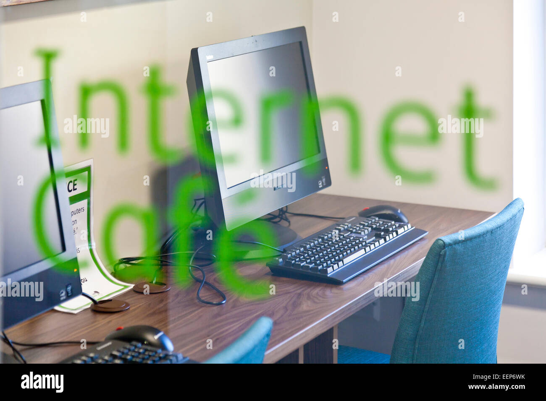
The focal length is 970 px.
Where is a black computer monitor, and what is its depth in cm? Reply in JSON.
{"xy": [255, 128], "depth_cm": 214.8}
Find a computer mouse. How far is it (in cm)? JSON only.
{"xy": [142, 337], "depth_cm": 158.2}
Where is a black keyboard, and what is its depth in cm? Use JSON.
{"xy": [345, 248], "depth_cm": 201.5}
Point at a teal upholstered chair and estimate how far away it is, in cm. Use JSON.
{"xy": [454, 298], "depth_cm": 177.5}
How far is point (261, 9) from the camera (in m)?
2.50
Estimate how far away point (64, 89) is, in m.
1.93
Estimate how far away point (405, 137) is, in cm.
257.6
